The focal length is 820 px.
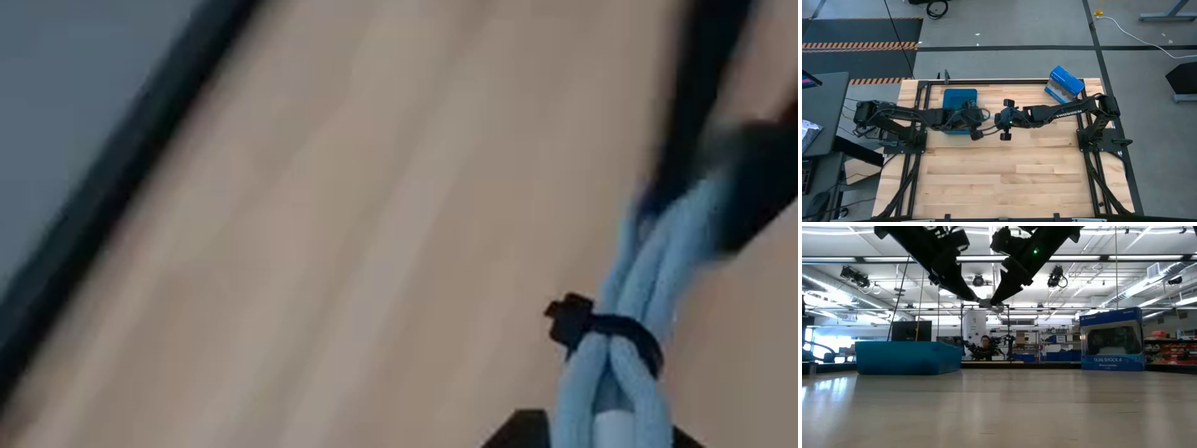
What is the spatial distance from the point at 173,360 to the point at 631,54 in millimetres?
236

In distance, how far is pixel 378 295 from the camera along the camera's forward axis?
1.093ft

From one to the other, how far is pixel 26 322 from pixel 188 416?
102mm

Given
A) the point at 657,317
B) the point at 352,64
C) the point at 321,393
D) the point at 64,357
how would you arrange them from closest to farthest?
the point at 657,317 < the point at 321,393 < the point at 64,357 < the point at 352,64

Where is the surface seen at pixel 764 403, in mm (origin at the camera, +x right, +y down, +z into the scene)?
(120, 59, 253)

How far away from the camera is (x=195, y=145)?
0.425 meters

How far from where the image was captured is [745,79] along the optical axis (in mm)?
334

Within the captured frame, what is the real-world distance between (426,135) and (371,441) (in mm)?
145

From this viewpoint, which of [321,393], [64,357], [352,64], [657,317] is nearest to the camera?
[657,317]

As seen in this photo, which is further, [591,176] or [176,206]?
[176,206]

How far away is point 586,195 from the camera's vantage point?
0.327 meters

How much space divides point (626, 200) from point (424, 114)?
109mm

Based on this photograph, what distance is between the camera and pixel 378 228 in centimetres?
35.3

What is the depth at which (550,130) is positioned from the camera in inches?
13.90

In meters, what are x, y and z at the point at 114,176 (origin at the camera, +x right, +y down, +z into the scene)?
(-0.130, -0.021, 0.411)

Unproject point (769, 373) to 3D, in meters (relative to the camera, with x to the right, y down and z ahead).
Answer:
(0.124, 0.049, 0.258)

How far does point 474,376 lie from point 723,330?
0.091 metres

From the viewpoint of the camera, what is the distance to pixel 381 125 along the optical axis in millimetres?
390

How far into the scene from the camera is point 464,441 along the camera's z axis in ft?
0.927

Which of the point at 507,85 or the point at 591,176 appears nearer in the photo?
the point at 591,176

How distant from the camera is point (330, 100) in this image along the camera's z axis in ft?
1.350

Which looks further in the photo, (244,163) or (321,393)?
(244,163)

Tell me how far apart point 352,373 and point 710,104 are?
0.726 feet
